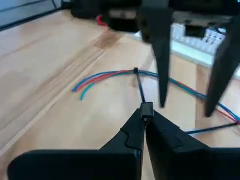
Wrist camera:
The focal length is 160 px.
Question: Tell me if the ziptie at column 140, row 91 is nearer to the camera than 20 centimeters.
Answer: No.

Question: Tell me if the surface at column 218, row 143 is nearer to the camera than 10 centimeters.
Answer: No.

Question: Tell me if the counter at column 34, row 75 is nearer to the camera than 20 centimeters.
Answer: No.

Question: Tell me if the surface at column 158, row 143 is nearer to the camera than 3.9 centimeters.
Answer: No.

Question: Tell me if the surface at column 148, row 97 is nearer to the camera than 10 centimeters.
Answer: No.

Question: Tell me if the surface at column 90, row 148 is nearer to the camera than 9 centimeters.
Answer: No.

